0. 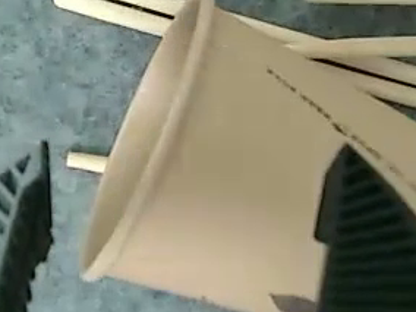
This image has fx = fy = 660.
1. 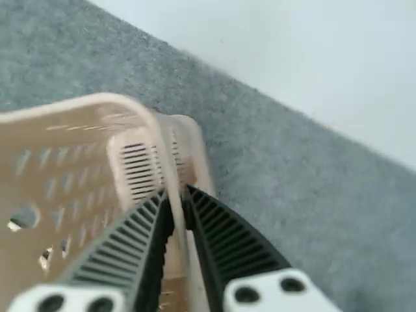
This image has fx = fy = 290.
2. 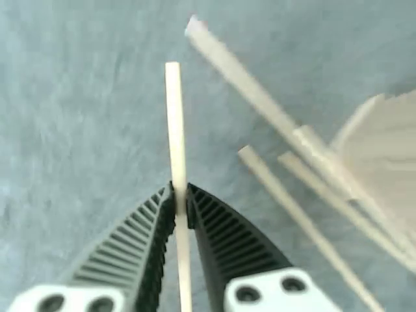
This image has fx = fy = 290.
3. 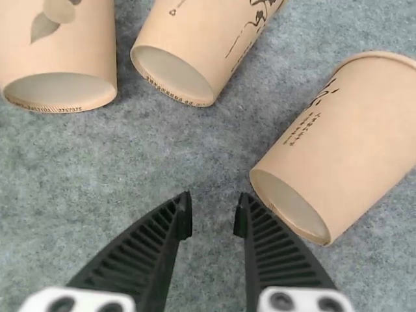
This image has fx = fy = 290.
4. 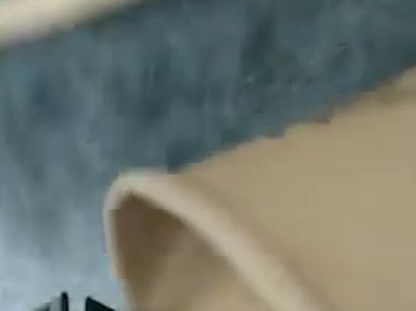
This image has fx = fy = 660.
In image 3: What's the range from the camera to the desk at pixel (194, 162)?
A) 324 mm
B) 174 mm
B
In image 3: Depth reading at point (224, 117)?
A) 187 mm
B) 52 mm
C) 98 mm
A
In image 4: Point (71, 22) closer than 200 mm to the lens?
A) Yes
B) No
A
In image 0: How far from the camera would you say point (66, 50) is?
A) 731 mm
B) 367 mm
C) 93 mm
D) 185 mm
D
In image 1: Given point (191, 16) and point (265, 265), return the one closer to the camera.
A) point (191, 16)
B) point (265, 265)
B
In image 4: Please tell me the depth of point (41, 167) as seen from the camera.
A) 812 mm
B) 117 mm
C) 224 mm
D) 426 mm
B
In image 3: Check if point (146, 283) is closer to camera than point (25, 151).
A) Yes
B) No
A
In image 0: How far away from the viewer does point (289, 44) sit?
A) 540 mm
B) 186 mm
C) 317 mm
B
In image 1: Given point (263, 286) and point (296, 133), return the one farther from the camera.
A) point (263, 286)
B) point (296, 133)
B
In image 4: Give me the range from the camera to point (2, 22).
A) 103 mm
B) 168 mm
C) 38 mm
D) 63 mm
A
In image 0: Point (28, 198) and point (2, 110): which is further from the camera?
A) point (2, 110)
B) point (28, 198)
A
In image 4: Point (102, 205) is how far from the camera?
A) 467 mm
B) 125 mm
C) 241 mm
B
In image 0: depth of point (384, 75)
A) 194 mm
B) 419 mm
A
